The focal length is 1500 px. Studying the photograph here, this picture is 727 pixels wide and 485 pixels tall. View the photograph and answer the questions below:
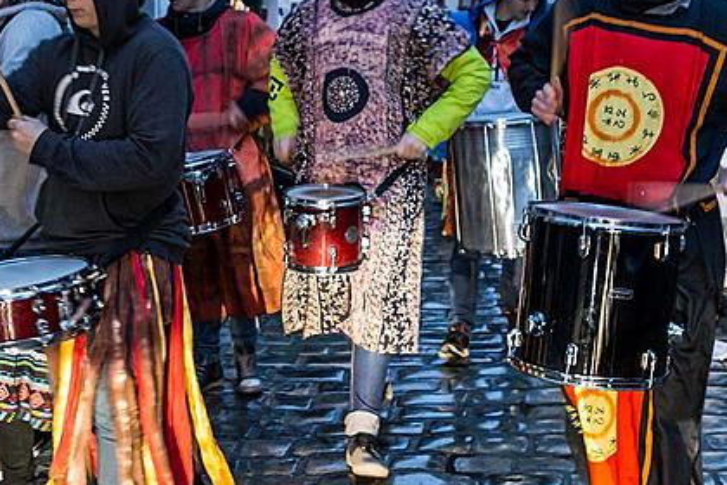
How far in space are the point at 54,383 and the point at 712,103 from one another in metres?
1.92

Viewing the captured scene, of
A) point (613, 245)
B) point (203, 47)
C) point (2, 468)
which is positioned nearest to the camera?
point (613, 245)

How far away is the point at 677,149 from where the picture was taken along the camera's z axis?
13.0 ft

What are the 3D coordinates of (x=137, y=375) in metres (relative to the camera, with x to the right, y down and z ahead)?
(-0.62, 0.36, 4.11)

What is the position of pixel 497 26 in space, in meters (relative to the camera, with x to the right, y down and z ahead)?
(0.69, -1.11, 7.77)

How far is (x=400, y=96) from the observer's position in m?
5.38

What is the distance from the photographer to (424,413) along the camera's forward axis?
6.17 meters

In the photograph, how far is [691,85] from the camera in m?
3.93

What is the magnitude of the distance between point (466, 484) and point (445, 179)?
179 centimetres

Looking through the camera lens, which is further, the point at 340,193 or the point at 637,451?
the point at 340,193

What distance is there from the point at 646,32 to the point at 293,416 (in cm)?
269

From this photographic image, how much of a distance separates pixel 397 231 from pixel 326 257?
38 centimetres

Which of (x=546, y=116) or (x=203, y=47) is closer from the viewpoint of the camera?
(x=546, y=116)

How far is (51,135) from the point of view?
3.79 m

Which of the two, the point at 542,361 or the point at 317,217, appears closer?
the point at 542,361

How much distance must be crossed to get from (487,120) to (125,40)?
2.50 metres

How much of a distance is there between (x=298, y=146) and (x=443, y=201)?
55.9 inches

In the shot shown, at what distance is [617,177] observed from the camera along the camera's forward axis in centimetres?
407

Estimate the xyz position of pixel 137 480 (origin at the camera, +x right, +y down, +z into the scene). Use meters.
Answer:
(-0.62, 0.65, 4.13)

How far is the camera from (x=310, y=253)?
5.11m

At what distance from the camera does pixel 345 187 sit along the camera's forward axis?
526 cm

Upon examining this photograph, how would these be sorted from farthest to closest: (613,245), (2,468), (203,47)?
1. (203,47)
2. (2,468)
3. (613,245)

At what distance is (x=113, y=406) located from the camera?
13.4ft
